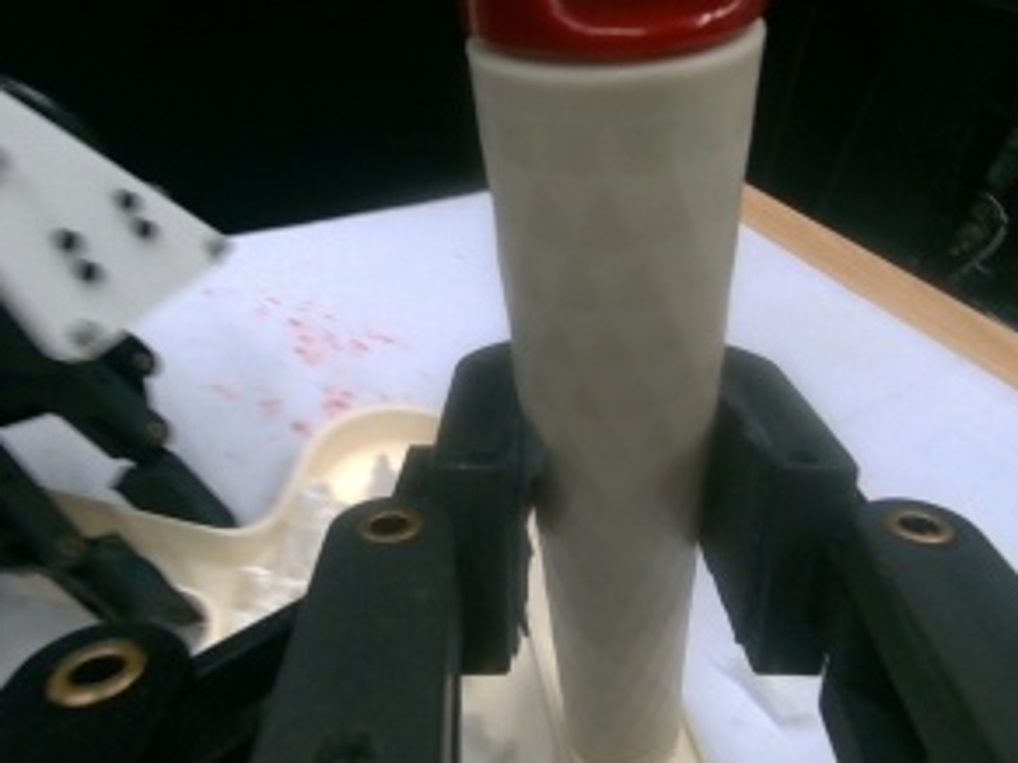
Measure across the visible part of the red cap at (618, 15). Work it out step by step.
True size ≈ 2.3 cm
Edges: (470, 15), (760, 15)
Size in pixels = 760 - 470 = 290 px
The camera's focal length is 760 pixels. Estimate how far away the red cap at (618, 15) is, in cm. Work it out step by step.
Distance from the camera = focal length * true size / size in pixels = 760 * 2.3 / 290 = 6.0 cm
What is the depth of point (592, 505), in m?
0.089
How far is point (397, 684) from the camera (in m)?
0.053
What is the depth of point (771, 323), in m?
0.426
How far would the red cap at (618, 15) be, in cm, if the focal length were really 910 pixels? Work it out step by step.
Distance from the camera = focal length * true size / size in pixels = 910 * 2.3 / 290 = 7.2 cm
